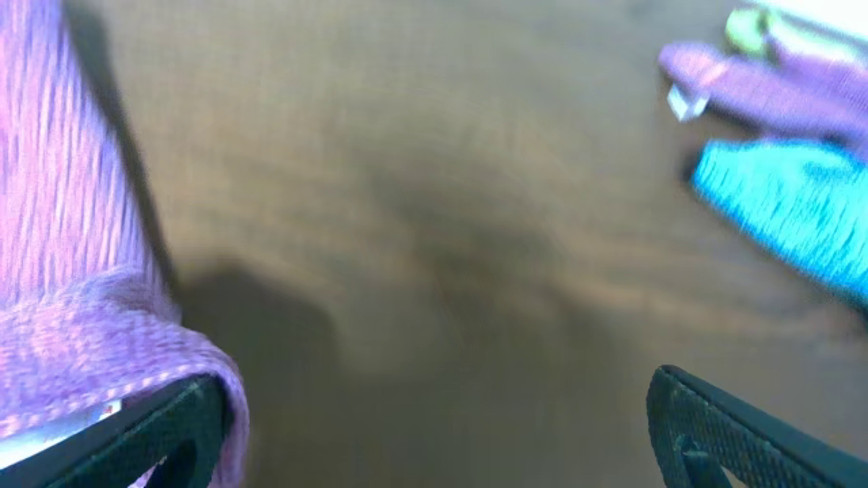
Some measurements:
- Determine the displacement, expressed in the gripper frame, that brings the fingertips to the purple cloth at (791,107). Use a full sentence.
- Relative to the jaws and in their own frame, the purple cloth at (791,107) is 0.229 meters right, 0.034 meters up and 0.218 meters forward.
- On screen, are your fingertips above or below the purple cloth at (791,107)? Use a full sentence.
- The fingertips appear below the purple cloth at (791,107) in the 2D image.
